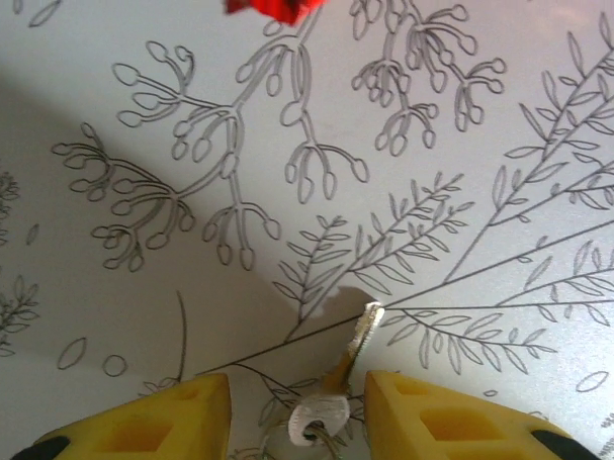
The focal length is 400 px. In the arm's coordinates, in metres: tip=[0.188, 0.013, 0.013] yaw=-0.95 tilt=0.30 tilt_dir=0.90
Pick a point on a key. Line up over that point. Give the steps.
Key: at (325, 409)
Spot straight below the gripper: (299, 382)
Error right in the image ≈ 0.007 m
Error up in the image ≈ -0.007 m
Image right, in the arm's axes = (cos(yaw), sin(yaw)) = (cos(-0.95), sin(-0.95)) = (0.582, -0.813)
Image up, in the arm's axes = (-sin(yaw), cos(yaw)) = (0.813, 0.582)
Move = error right · image right + error up · image up = 0.007 · (0.582, -0.813) + (-0.007) · (0.813, 0.582) = (-0.002, -0.010) m
New position = tip + move = (0.188, 0.013) + (-0.002, -0.010) = (0.186, 0.003) m
Distance to move = √((-0.002)² + (-0.010)²) = 0.010 m
Lined up before moving (within 0.02 m)? 0.010 < 0.02, so yes
